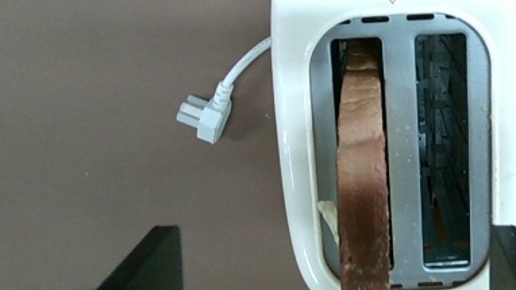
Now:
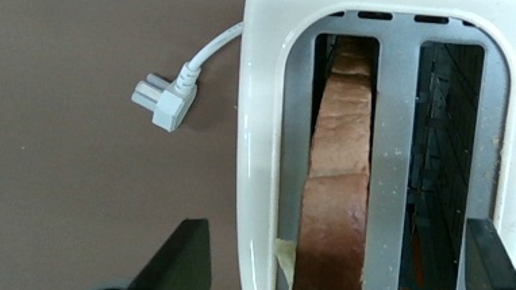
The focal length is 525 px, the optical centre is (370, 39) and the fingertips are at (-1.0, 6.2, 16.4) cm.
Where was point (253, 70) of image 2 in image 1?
[283, 75]
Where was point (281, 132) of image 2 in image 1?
[312, 121]
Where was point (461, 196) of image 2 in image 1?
[466, 159]
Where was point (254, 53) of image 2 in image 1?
[282, 62]
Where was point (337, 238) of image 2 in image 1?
[365, 185]
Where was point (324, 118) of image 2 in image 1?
[345, 103]
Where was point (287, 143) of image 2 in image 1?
[317, 130]
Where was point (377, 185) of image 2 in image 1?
[394, 156]
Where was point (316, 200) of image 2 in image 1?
[347, 160]
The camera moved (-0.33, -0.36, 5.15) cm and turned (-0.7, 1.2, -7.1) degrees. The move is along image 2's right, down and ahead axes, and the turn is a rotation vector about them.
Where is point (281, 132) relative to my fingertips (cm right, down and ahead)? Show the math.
Match in image 1: (312, 121)
Lens distortion: small
Corrected for the turn = (312, 121) rotated by (0.7, -1.2, 7.1) degrees = (292, 106)
Shift in y = 106 − 132 = -26 px
Pixels from centre = 106 − 39 = 67 px
Depth = (focal length × move down − pixels from centre × move ahead) / shift = (525 × (-0.36) − 67 × 5.15) / (-26) = (-189 − 345.05) / (-26) = -534.05 / (-26) = 20.5 cm
Right of the camera = (x − centre x) × depth / focal length = (281 − 370) × 20.5 / 525 = -3.5 cm
Down from the camera = (y − centre y) × depth / focal length = (132 − 39) × 20.5 / 525 = 3.6 cm
Offset = (right, down, depth) − fingertips = (-3.5, 3.6, 20.5) − (-1.0, 6.2, 16.4) = (-2.5, -2.6, 4.1) cm
Between the fingers? no
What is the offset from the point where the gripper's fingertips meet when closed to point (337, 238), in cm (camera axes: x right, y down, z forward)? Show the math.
Match in image 1: (365, 185)
Lens distortion: small
Corrected for the turn = (365, 185) rotated by (0.7, -1.2, 7.1) degrees = (336, 176)
Shift in y = 176 − 238 = -62 px
Pixels from centre = 176 − 39 = 137 px
Depth = (focal length × move down − pixels from centre × move ahead) / shift = (525 × (-0.36) − 137 × 5.15) / (-62) = (-189 − 705.55) / (-62) = -894.55 / (-62) = 14.4 cm
Right of the camera = (x − centre x) × depth / focal length = (337 − 370) × 14.4 / 525 = -0.9 cm
Down from the camera = (y − centre y) × depth / focal length = (238 − 39) × 14.4 / 525 = 5.5 cm
Offset = (right, down, depth) − fingertips = (-0.9, 5.5, 14.4) − (-1.0, 6.2, 16.4) = (0.1, -0.7, -2.0) cm
Between the fingers? yes
